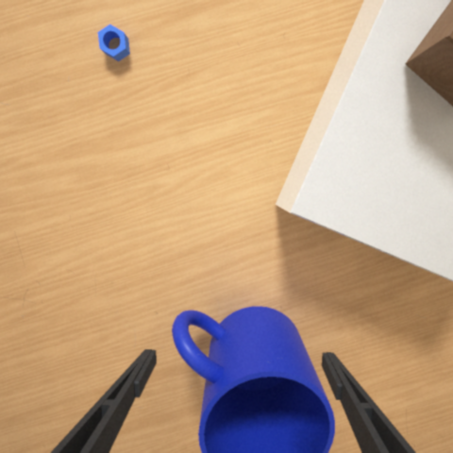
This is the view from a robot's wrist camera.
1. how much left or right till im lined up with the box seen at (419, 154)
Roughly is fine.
Maybe 4 in right.
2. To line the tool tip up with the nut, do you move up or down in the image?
Up in the wrist-cam view.
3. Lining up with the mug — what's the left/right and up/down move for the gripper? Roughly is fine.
Adjust 1 in right and 4 in down.
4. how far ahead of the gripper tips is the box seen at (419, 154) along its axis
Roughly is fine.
Roughly 2 in.
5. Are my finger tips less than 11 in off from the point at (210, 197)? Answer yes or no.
yes
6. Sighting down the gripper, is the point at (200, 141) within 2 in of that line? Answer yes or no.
no
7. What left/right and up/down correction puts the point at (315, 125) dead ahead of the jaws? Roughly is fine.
The move is 2 in right and 4 in up.
